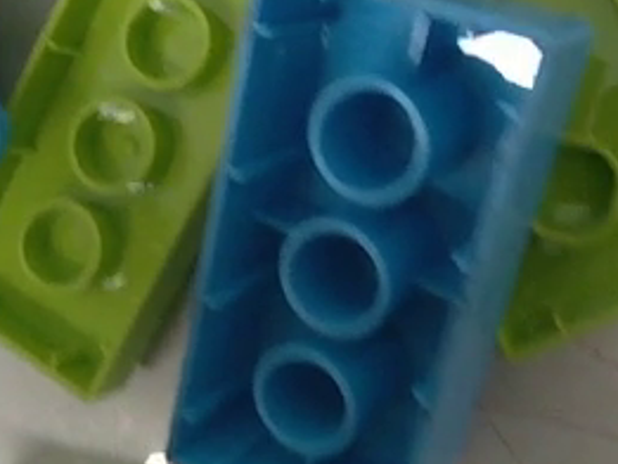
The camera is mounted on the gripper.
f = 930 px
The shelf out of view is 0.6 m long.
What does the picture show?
A blue toy brick with its hollow underside showing lies between green toy bricks on a pale surface.
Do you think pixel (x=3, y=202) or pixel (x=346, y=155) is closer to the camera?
pixel (x=346, y=155)
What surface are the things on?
A pale, greyish surface
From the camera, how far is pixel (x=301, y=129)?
roughly 10.5 cm
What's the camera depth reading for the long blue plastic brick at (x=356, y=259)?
roughly 10.7 cm
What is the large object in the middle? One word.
Brick
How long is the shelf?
The shelf is 0.6 m long.
